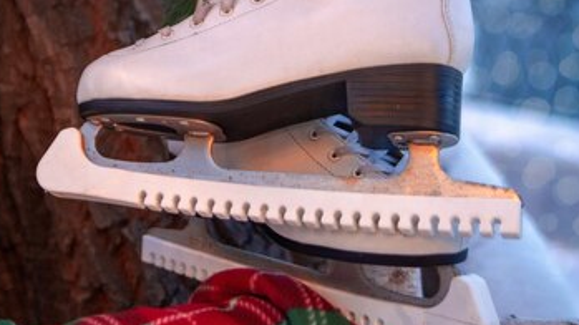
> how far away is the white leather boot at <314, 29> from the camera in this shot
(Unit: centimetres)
90.3 cm.
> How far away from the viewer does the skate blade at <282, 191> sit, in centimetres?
90.3 cm.
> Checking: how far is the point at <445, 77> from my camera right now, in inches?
35.0 in.
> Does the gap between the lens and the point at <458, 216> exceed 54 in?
No.
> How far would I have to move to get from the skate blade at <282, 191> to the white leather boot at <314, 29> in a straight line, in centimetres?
11.0 cm.
